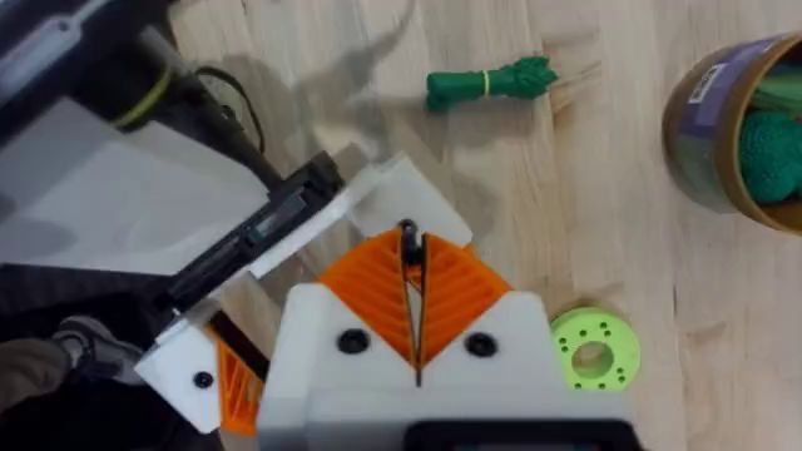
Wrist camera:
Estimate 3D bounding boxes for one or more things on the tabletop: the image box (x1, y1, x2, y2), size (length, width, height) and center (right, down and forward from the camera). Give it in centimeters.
1. green bundle: [426, 56, 558, 111], [9.7, 3.1, 2.5], [6.8, -11.1, 36.1] cm

